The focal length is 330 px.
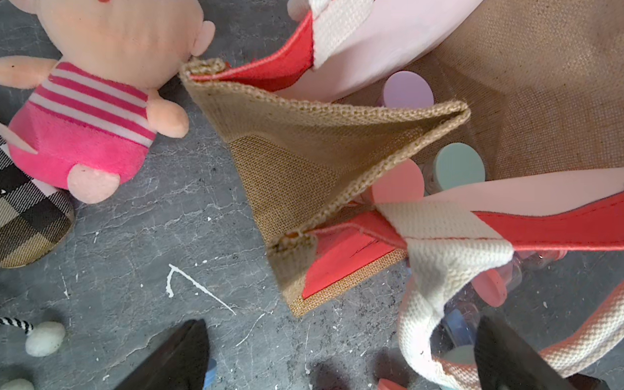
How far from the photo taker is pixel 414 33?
22.5 centimetres

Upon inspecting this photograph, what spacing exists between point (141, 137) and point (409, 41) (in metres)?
0.216

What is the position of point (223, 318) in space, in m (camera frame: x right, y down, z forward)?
(-0.074, 0.097, 0.312)

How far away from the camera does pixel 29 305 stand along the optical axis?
0.292m

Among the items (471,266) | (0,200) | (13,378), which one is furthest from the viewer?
(13,378)

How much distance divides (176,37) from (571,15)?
0.932ft

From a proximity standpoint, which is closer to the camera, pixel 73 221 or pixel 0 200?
pixel 0 200

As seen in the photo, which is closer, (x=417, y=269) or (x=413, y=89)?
(x=417, y=269)

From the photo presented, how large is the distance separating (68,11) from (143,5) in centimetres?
4.5

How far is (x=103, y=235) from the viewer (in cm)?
30.3

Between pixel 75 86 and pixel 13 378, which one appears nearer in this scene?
pixel 75 86

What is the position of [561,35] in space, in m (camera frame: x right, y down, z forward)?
(0.176, -0.104, 0.208)

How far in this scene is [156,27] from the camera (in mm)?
246

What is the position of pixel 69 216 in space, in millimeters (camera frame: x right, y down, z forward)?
(-186, 13, 282)

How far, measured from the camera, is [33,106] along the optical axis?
24.6 centimetres

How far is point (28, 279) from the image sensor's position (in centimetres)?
29.3

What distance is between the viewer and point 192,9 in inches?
10.47

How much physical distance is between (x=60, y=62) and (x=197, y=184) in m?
0.130

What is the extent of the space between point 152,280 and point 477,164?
0.285 meters

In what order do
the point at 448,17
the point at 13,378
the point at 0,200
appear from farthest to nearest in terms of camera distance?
1. the point at 13,378
2. the point at 0,200
3. the point at 448,17

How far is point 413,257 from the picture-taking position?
10.4cm

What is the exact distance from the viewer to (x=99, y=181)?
10.01 inches

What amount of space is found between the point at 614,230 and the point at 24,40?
0.437 meters
